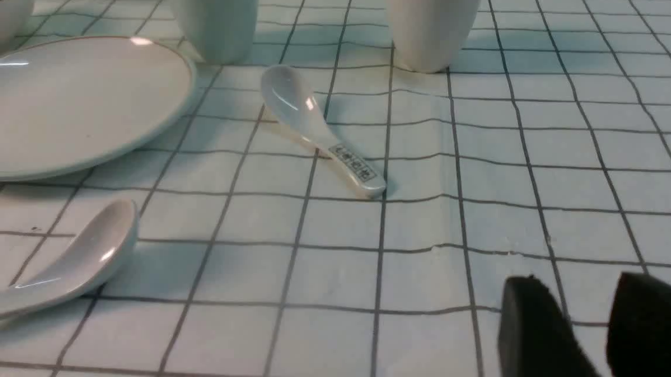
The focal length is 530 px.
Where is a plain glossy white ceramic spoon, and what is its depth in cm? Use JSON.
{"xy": [82, 260], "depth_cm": 28.0}
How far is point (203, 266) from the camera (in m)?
0.294
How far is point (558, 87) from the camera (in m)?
0.433
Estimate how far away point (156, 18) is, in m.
0.525
